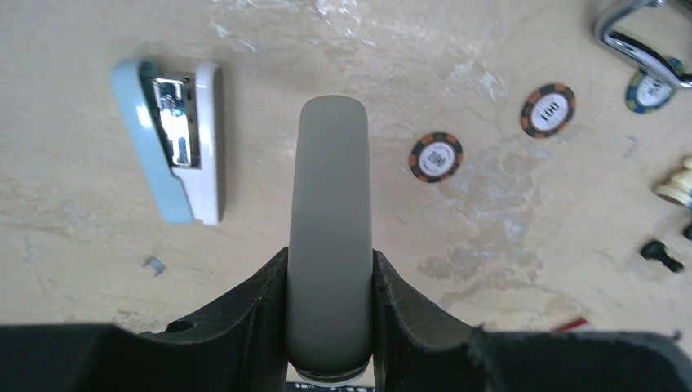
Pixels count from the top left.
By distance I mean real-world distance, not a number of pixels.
Input: Let me check the distance from the spot at (631, 278) to the spot at (382, 258). Answer in a sentence.
Output: The straight-line distance between the spot at (631, 278) and the spot at (382, 258) is 36.8cm.
Input: Which has more distance from the camera: the spot at (532, 230) or the spot at (499, 154)? Answer in a sentence.
Output: Checking the spot at (499, 154) against the spot at (532, 230), the farther from the camera turns out to be the spot at (532, 230).
Input: i need the depth for the spot at (388, 97)
Answer in a sentence.
Output: In this image, the depth of the spot at (388, 97) is roughly 23.2cm.
